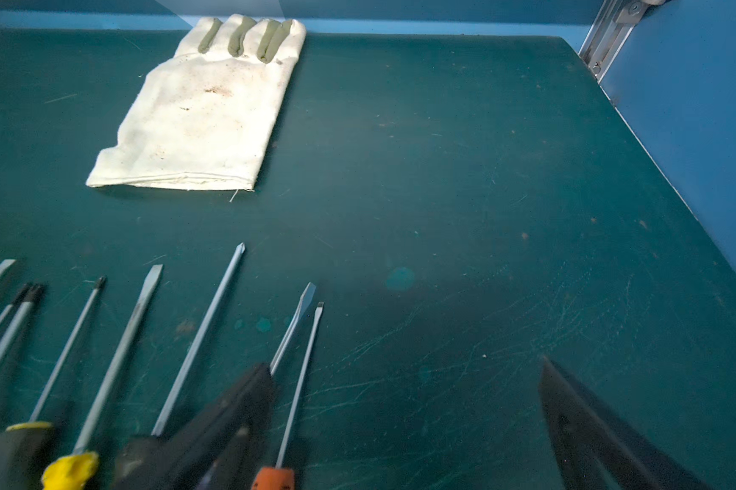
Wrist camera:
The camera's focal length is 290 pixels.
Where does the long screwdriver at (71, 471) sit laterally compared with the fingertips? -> Left 0.146 m.
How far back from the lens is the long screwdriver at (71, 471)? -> Approx. 0.123 m.
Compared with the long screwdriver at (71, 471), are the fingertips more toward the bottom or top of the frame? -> Top.
